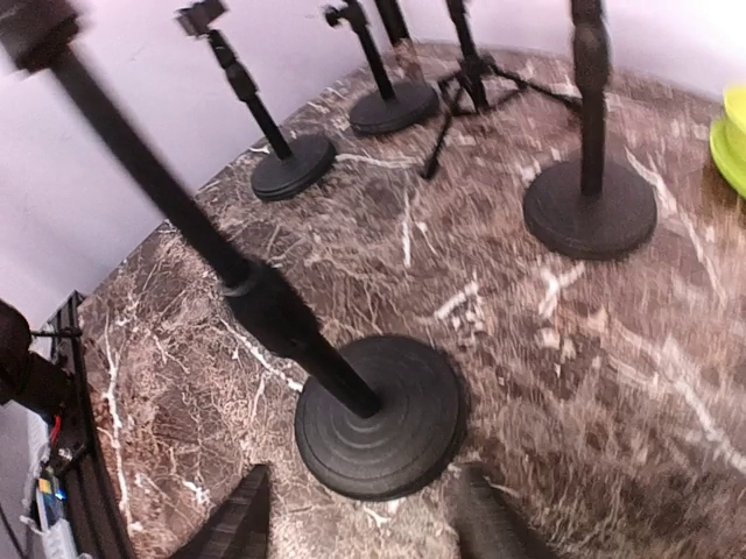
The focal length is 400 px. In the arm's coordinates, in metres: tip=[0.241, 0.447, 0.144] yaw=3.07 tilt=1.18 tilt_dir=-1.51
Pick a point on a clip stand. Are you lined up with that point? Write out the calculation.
Clip stand: at (599, 220)
Going straight down, the gripper lands at: (440, 523)
Offset right in the image ≈ 0.142 m
Offset up in the image ≈ 0.172 m
Image right, in the arm's axes = (cos(yaw), sin(yaw)) = (cos(3.07), sin(3.07)) = (-0.997, 0.072)
Image up, in the arm's axes = (-sin(yaw), cos(yaw)) = (-0.072, -0.997)
Move = offset right * image right + offset up * image up = 0.142 * (-0.997, 0.072) + 0.172 * (-0.072, -0.997) = (-0.154, -0.161) m
Goal = tip + move = (0.241, 0.447) + (-0.154, -0.161) = (0.087, 0.286) m
Length of the move = sqrt((-0.154)^2 + (-0.161)^2) = 0.223 m
Lined up (within 0.02 m)? 0.223 >= 0.02, so no
